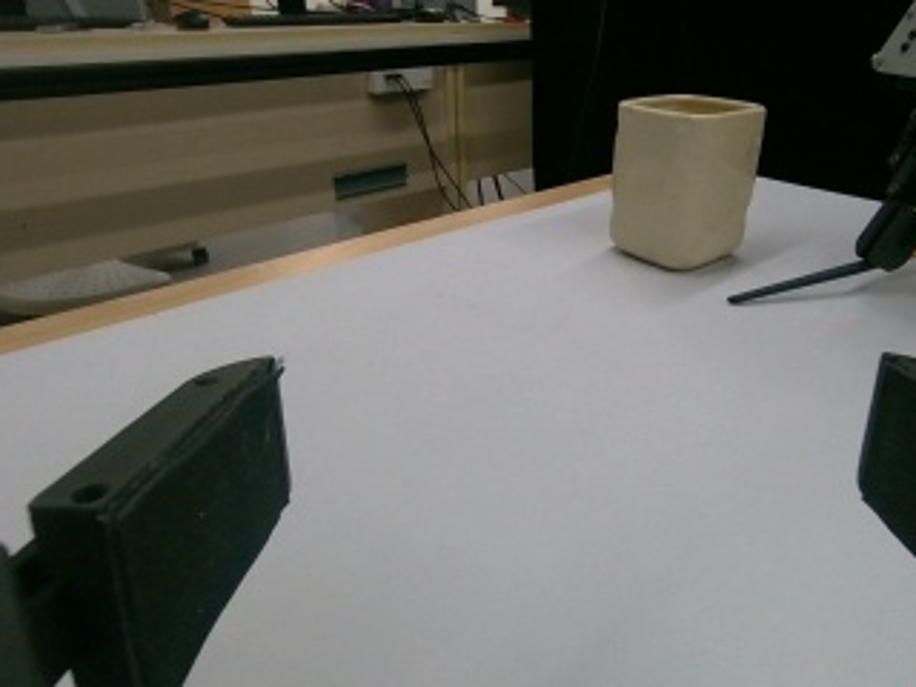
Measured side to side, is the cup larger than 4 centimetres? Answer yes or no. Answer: yes
